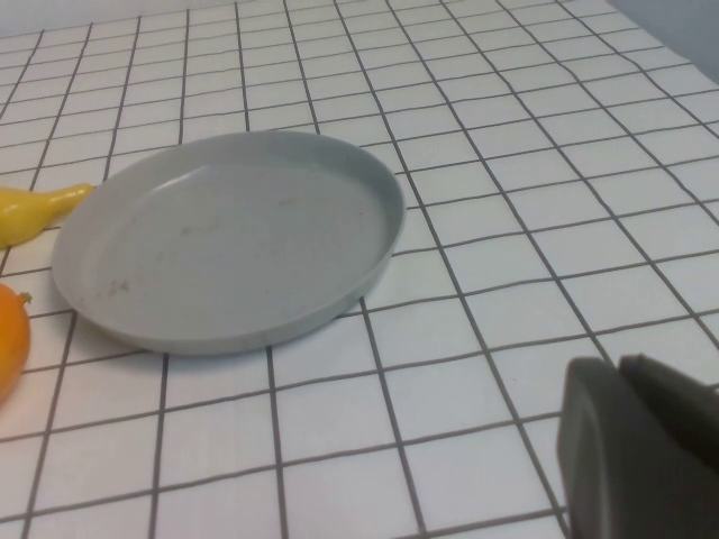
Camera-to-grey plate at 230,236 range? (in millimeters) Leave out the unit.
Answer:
404
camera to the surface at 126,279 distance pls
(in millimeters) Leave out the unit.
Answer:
378
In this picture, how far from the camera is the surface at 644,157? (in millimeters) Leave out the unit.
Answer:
453
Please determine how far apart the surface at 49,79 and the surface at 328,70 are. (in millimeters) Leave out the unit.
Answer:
259
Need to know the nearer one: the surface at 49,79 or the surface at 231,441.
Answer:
surface at 231,441
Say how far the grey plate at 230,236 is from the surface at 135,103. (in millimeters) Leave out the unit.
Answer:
239
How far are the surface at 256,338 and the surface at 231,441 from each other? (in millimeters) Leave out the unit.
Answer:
50
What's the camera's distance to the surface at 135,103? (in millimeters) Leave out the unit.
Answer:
576
